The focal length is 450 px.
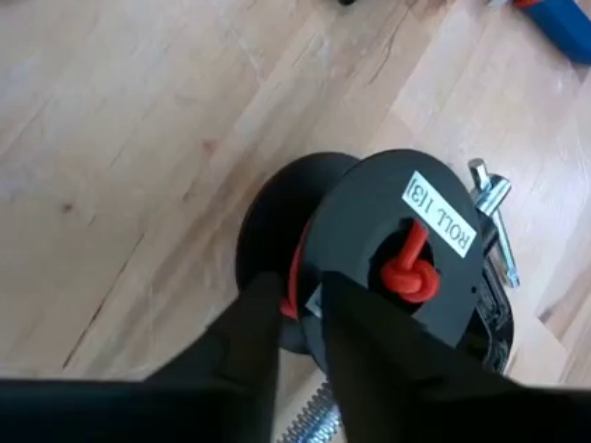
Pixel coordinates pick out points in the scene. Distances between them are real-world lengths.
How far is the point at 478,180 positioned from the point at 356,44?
75mm

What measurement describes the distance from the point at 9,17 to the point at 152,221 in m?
0.059

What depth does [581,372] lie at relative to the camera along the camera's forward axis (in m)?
0.261

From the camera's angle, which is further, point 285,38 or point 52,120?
point 285,38

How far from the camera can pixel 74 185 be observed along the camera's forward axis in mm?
108

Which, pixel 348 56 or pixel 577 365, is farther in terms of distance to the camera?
pixel 577 365

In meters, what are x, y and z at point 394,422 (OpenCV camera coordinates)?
(0.013, 0.027, 0.063)

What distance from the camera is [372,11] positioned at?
6.08 inches

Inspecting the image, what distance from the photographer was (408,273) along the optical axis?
0.373 feet

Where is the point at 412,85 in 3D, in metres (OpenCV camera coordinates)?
(0.042, -0.049, 0.169)

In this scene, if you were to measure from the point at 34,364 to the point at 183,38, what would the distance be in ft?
0.305

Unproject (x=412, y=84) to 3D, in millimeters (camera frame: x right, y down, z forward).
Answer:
(42, -50, 168)

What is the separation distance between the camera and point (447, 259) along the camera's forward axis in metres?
0.127

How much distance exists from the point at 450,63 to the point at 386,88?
3.5 centimetres

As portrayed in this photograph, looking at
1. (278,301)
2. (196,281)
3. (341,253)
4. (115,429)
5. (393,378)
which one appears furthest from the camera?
(196,281)

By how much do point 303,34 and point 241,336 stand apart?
10.4 cm

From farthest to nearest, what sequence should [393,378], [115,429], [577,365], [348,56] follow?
[577,365]
[348,56]
[393,378]
[115,429]

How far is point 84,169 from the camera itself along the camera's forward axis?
0.108 m

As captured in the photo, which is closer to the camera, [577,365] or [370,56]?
[370,56]

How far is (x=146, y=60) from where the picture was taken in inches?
4.49

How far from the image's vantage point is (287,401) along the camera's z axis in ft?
0.498

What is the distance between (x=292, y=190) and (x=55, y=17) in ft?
0.256

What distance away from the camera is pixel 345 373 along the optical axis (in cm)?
8.3
